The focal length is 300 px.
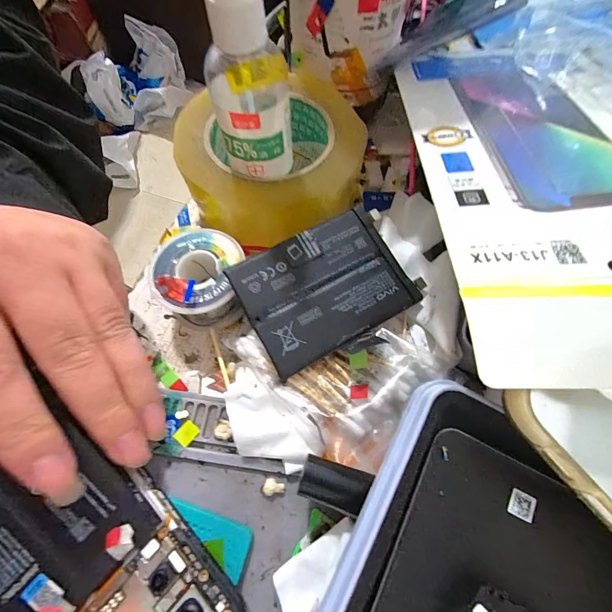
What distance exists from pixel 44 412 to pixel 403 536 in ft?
0.455

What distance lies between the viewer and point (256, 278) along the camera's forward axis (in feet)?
0.517

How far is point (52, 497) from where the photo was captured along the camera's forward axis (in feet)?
0.369

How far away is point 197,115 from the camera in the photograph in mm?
197

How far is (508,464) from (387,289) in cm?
9.0

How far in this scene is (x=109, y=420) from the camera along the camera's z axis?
0.421ft

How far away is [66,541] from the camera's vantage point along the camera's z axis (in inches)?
5.01

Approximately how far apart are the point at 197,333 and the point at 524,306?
0.541 ft

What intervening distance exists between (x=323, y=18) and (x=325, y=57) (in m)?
0.020

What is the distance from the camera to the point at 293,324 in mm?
154

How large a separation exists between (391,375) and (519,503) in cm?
6.3

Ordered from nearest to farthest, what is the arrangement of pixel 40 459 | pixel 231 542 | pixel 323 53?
pixel 40 459, pixel 231 542, pixel 323 53

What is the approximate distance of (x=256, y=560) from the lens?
0.138 metres

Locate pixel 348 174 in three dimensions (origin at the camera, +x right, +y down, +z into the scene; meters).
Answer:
(0.025, -0.078, 0.181)

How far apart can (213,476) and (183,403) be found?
40 millimetres

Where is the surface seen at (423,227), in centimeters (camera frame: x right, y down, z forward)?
(7.1, -4.8, 18.5)

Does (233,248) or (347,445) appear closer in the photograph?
(347,445)

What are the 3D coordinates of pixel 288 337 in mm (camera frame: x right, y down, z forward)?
(-9, 16, 152)

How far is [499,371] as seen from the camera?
3.74 inches

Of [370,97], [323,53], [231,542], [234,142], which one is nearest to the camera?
[231,542]

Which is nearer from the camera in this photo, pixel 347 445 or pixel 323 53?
pixel 347 445

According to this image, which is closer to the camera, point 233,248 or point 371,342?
point 371,342

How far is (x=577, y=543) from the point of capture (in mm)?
105
